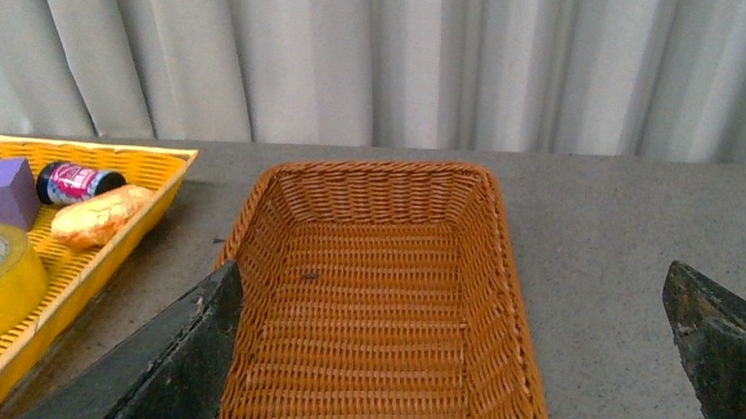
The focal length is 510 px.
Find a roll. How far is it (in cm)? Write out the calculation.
Position in the image: (18, 282)
Endpoints: (18, 229), (18, 323)
Size in pixels = 323 - 229 = 94 px
Actual size ≈ 8.1 cm
Depth = focal length × actual size / size in pixels = 510 × 8.1 / 94 = 43.9 cm
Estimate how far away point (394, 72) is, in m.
0.68
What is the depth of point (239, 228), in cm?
45.5
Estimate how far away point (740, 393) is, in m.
0.08
